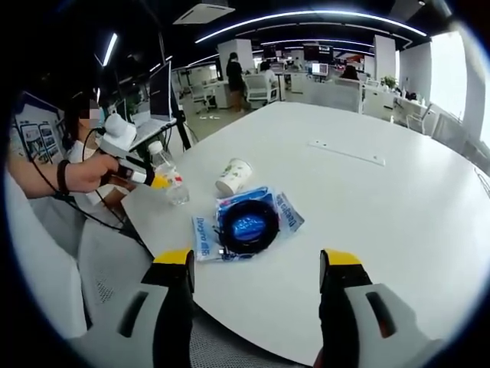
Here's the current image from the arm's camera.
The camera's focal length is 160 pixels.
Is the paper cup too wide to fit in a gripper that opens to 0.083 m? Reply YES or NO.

NO

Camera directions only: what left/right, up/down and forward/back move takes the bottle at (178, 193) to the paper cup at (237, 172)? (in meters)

right: 0.145, up: 0.050, forward: 0.020

